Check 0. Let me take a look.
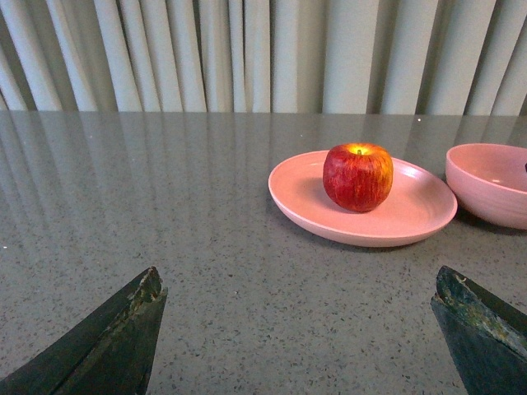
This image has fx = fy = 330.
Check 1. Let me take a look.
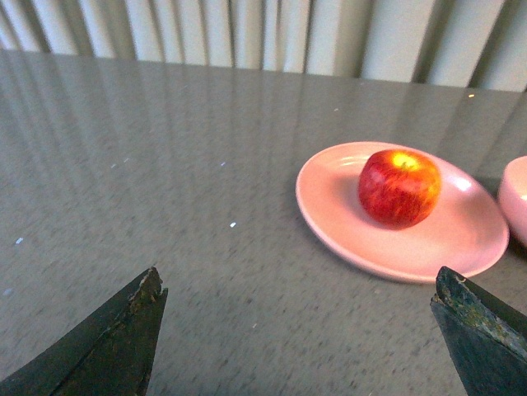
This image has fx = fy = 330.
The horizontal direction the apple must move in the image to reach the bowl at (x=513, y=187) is right.
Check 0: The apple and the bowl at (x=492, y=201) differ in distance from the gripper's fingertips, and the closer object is the apple.
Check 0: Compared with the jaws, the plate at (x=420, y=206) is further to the right in the image.
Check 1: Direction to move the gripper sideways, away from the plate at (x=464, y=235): left.
